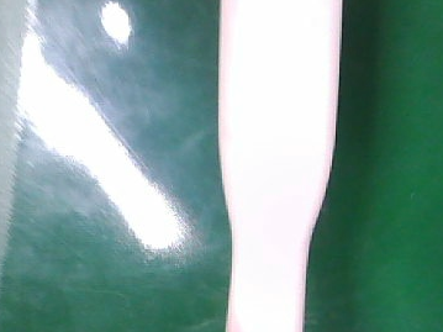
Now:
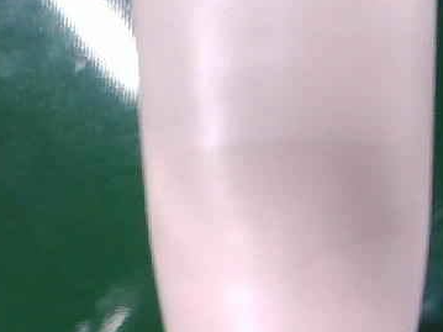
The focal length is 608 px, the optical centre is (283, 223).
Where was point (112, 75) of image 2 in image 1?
[164, 221]
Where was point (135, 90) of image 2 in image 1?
[184, 232]
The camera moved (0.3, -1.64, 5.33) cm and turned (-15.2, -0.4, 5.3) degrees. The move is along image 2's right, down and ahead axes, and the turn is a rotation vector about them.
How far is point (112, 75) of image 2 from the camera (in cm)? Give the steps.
Same point in image 1: (164, 221)
Lens distortion: small
Without the rotation = (164, 221) rotated by (15.2, 0.4, -5.3) degrees = (157, 67)
Shift in x = 157 - 112 = 45 px
Pixels from centre = 157 - 283 = -126 px
Depth = (focal length * move right - pixels from centre * move ahead) / shift = (608 * 0.3 - (-126) * 5.33) / 45 = (182.4 - (-671.58)) / 45 = 853.98 / 45 = 19.0 cm
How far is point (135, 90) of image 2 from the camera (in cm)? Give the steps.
Same point in image 1: (184, 232)
Lens distortion: small
Without the rotation = (184, 232) rotated by (15.2, 0.4, -5.3) degrees = (179, 77)
Shift in x = 179 - 135 = 44 px
Pixels from centre = 179 - 283 = -104 px
Depth = (focal length * move right - pixels from centre * move ahead) / shift = (608 * 0.3 - (-104) * 5.33) / 44 = (182.4 - (-554.32)) / 44 = 736.72 / 44 = 16.7 cm
